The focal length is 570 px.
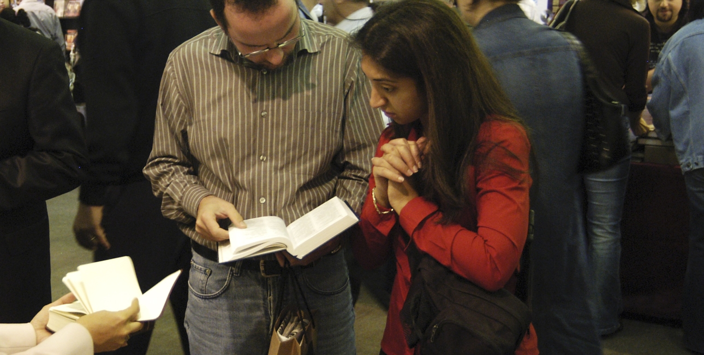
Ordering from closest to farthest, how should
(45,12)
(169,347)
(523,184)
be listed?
1. (523,184)
2. (169,347)
3. (45,12)

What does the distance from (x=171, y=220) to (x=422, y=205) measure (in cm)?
122

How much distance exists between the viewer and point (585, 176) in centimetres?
294

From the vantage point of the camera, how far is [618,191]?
2.84m

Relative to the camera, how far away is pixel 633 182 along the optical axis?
10.6 ft

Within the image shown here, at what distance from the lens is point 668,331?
3291 mm

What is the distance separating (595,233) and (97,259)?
7.78 feet

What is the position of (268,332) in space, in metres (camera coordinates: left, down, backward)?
(0.24, 0.44, -1.61)

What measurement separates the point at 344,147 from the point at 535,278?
0.75 metres

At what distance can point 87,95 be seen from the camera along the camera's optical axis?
2074 mm

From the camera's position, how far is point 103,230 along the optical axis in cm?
213

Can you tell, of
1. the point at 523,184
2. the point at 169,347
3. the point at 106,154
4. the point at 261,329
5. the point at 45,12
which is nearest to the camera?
the point at 523,184

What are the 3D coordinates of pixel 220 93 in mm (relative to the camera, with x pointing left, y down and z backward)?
(361, -232, -1569)

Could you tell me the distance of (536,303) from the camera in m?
1.83

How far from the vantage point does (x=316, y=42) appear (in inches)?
63.3

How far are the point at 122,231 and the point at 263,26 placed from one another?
3.69ft

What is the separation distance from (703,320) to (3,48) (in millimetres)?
3335

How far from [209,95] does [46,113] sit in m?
0.71

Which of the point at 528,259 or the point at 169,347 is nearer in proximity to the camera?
the point at 528,259

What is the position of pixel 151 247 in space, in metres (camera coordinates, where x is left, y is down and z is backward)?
(0.77, 0.27, -2.21)

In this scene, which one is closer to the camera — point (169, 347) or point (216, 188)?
point (216, 188)

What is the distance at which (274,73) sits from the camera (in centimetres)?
158

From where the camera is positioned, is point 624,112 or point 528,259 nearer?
point 528,259
